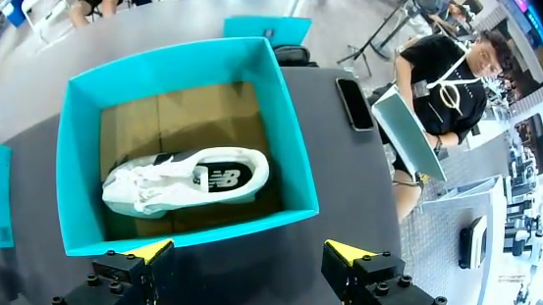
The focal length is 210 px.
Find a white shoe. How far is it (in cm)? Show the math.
Position in the image: (187, 180)
Edges: (181, 153), (189, 207)
Span in the image = √((189 - 181)² + (207 - 153)²) = 55 px
Real span ≈ 7.9 cm
Distance from the camera = focal length · real span / span in the image = 210 · 7.9 / 55 = 30.2 cm
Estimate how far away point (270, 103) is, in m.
0.351
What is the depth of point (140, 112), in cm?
38.2
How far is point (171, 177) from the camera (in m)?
0.278
